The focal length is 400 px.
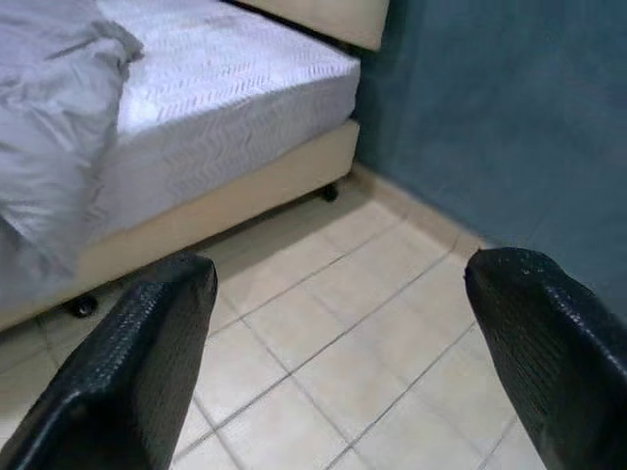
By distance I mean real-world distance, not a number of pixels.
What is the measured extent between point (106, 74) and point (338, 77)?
514 millimetres

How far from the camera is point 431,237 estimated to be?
1182 mm

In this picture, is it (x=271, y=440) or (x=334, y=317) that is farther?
(x=334, y=317)

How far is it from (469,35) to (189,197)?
2.319ft

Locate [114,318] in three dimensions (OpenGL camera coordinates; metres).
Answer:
(-0.035, -0.014, -0.068)

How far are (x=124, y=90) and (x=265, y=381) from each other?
0.64m

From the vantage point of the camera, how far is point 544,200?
0.91 metres

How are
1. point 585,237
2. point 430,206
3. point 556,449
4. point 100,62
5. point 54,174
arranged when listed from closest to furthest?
1. point 556,449
2. point 54,174
3. point 100,62
4. point 585,237
5. point 430,206

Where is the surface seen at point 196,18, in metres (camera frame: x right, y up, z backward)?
(-0.342, 0.613, -1.124)

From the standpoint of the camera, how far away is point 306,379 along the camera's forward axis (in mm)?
842

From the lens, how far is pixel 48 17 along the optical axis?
899mm

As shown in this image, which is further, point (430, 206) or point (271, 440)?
point (430, 206)

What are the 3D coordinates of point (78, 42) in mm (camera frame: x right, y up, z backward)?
(-450, 363, -750)

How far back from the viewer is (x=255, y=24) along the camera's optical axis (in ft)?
3.68

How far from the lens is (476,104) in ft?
3.05

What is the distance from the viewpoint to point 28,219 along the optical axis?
1.893 ft

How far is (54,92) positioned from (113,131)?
0.10 m

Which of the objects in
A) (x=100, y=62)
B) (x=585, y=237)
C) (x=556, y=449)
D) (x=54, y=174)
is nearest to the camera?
(x=556, y=449)

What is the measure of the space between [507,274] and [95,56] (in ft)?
2.78

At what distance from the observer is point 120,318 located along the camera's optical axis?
2.64 inches

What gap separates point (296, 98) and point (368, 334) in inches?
22.42

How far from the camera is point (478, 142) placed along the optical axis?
96.5 centimetres

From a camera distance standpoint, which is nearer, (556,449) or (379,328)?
(556,449)
